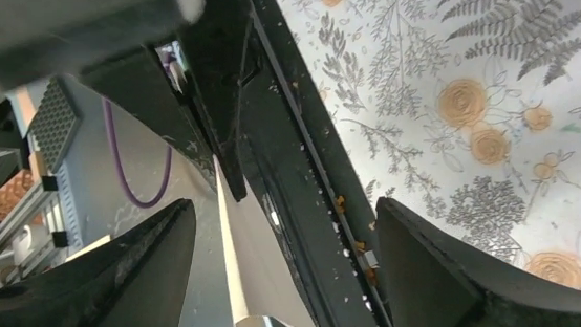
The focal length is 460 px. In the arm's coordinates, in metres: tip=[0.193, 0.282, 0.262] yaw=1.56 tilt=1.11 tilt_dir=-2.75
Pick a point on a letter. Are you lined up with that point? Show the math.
Letter: pixel (258, 271)
Spot straight below the gripper: (497, 196)
Error right in the picture ~ -0.028 m
Error up in the picture ~ -0.026 m
Picture right, in the arm's axes = (cos(yaw), sin(yaw)) = (cos(1.56), sin(1.56)) = (0.011, 1.000)
Picture up, in the arm's axes = (-sin(yaw), cos(yaw)) = (-1.000, 0.011)
Move = error right * picture right + error up * picture up = -0.028 * (0.011, 1.000) + (-0.026) * (-1.000, 0.011) = (0.026, -0.028) m
Target = tip + move = (0.193, 0.282) + (0.026, -0.028) = (0.219, 0.254) m
Distance to move = sqrt(0.026**2 + (-0.028)**2) = 0.038 m
Lined up (within 0.02 m)? 0.038 >= 0.02, so no
